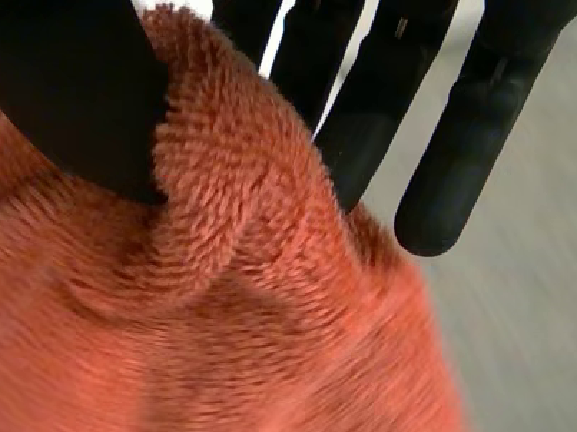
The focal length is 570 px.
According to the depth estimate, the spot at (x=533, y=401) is 573 millimetres from the camera.
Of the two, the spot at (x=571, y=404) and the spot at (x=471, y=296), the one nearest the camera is the spot at (x=571, y=404).
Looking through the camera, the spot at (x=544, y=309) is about 608 millimetres away.
